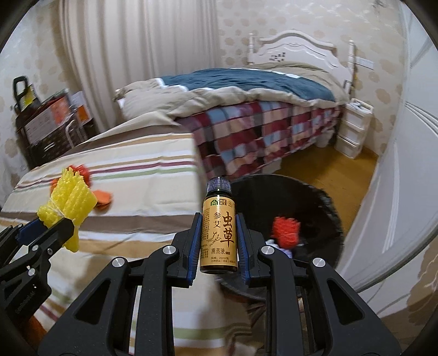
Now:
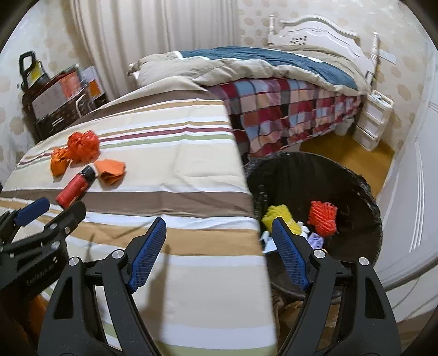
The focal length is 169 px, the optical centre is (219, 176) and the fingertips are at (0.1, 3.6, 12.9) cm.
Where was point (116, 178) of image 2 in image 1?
[105, 205]
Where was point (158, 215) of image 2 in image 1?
[135, 233]
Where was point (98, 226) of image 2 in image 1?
[93, 241]
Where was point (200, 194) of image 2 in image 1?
[166, 217]
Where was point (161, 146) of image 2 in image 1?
[139, 179]
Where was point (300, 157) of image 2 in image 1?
[262, 179]
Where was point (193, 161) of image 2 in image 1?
[162, 192]
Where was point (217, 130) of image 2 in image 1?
[183, 164]
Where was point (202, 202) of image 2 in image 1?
[166, 223]
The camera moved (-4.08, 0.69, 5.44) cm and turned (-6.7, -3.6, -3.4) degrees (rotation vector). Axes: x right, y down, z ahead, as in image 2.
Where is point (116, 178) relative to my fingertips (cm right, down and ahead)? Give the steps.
Match in image 1: (105, 205)
Lens distortion: too large to triangulate
Depth ≈ 17.8 cm
Right of the camera ≈ -12.5 cm
Down from the camera ≈ 0.2 cm
From the fingertips = (right, down, depth) - fingertips = (-12.5, 0.2, 17.8) - (0.1, 3.6, 12.9) = (-12.6, -3.4, 4.9) cm
If I closed now, would that point be between the fingertips? no
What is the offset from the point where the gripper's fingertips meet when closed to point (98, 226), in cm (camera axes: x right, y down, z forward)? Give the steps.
Match in image 1: (93, 241)
Lens distortion: too large to triangulate
Depth ≈ 13.8 cm
Right of the camera ≈ -12.7 cm
Down from the camera ≈ 5.2 cm
From the fingertips = (right, down, depth) - fingertips = (-12.7, 5.2, 13.8) - (0.1, 3.6, 12.9) = (-12.8, 1.6, 0.9) cm
If I closed now, would that point be between the fingertips? no
